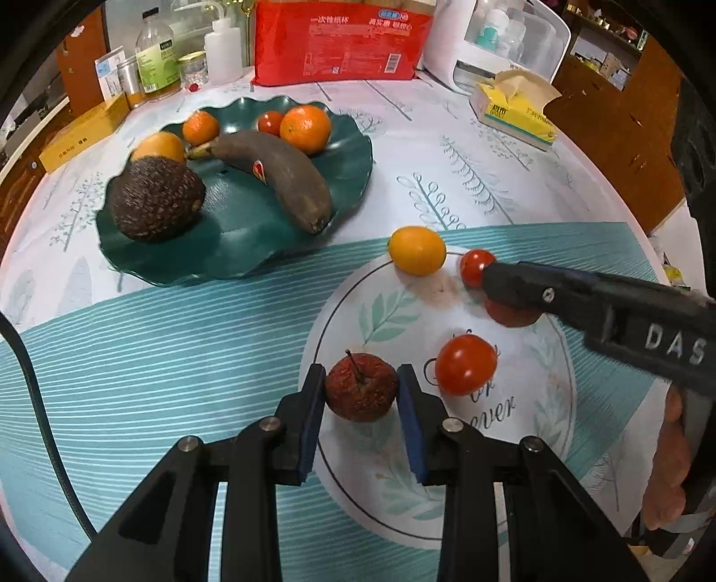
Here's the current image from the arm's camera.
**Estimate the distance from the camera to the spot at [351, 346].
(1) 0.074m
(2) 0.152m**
(2) 0.152m

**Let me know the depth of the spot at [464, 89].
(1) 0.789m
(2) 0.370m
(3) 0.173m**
(2) 0.370m

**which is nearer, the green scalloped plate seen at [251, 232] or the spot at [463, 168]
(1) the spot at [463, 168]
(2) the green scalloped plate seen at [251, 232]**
(2) the green scalloped plate seen at [251, 232]

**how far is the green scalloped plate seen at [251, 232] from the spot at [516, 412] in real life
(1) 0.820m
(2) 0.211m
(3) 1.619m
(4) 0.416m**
(2) 0.211m

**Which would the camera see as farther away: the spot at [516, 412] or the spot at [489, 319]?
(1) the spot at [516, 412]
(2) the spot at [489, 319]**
(2) the spot at [489, 319]

